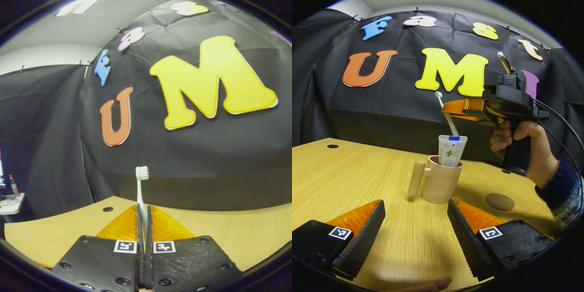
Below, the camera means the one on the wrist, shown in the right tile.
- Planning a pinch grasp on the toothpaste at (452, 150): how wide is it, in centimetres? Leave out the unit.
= 4.1
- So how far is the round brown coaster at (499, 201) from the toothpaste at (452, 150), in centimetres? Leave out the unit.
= 21.9
